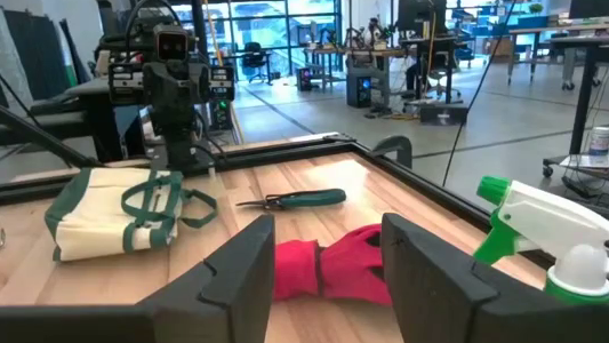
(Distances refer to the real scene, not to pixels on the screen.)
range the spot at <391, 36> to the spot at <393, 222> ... 5460 millimeters
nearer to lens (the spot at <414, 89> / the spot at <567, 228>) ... the spot at <567, 228>
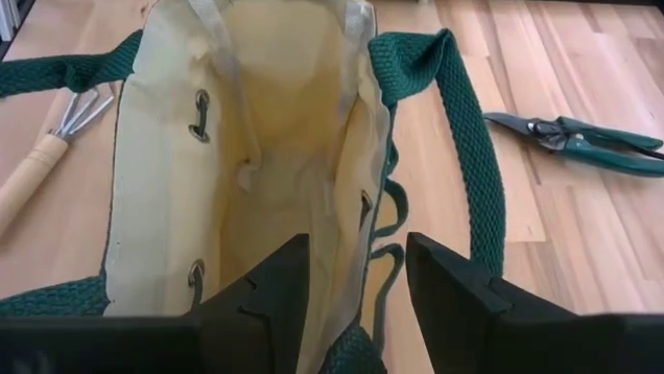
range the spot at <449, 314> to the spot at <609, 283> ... 264 millimeters
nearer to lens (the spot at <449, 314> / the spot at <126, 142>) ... the spot at <449, 314>
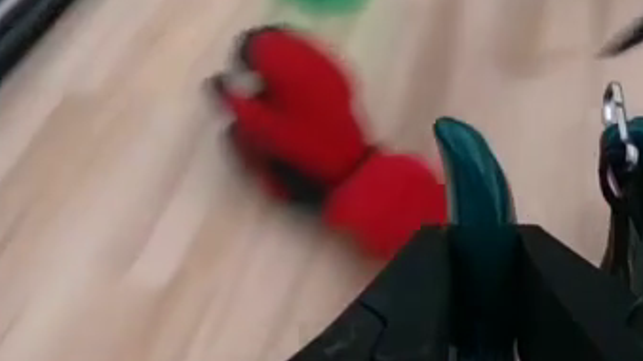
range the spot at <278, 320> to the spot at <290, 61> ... 154 millimeters
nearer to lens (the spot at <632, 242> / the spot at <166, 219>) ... the spot at <632, 242>
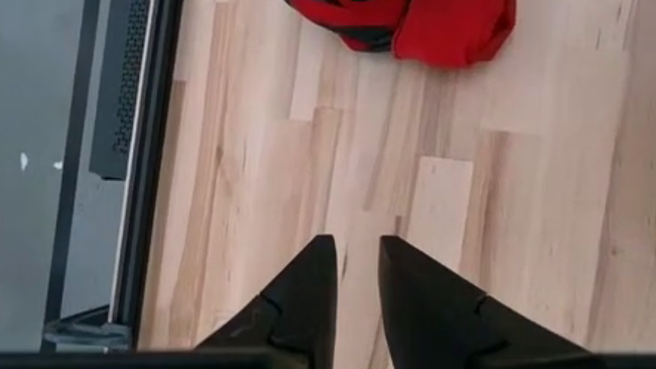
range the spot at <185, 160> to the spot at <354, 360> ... 241 millimeters
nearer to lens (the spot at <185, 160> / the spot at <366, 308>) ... the spot at <366, 308>
